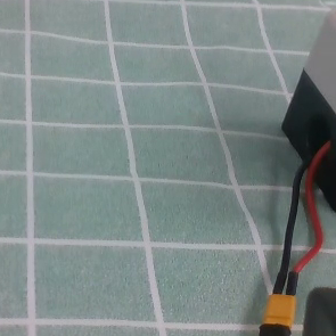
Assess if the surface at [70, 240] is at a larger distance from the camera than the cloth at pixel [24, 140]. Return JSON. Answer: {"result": false}
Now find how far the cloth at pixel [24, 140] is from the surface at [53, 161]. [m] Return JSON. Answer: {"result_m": 0.019}
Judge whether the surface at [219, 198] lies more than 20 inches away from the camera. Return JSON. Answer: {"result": false}
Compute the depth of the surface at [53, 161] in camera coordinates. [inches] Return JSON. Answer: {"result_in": 12.3}
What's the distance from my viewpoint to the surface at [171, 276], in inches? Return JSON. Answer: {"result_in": 10.8}
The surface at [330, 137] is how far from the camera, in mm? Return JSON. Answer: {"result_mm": 326}
